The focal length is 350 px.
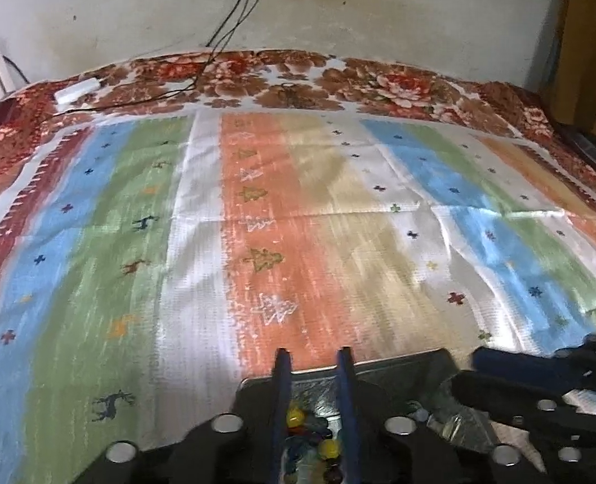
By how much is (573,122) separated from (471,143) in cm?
59.1

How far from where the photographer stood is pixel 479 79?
1.13 m

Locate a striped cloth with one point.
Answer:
(251, 220)

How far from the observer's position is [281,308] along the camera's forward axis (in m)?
0.32

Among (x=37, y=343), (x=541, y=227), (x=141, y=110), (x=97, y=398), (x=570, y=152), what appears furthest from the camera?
(x=570, y=152)

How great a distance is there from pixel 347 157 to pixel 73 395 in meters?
0.53

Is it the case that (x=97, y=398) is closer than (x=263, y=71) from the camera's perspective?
Yes

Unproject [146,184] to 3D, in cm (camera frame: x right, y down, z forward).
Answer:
(-22.2, -8.8, 47.2)

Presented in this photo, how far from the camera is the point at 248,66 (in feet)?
3.12

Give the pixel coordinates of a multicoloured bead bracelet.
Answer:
(312, 462)

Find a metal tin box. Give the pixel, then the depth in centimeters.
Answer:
(425, 366), 21.0 centimeters

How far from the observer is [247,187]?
0.49m

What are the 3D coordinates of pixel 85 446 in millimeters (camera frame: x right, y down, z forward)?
(-155, 140, 180)

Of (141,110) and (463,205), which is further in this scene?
(141,110)

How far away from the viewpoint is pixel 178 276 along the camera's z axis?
0.34 m

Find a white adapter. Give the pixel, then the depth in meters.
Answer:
(76,89), 0.803 meters

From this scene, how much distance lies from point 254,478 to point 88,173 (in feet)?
1.89

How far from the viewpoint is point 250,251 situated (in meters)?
0.38

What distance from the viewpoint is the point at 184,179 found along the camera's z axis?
49.2cm

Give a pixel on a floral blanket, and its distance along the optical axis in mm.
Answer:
(363, 85), 954 mm

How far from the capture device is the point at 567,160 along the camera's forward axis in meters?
0.85

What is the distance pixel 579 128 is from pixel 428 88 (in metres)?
0.60
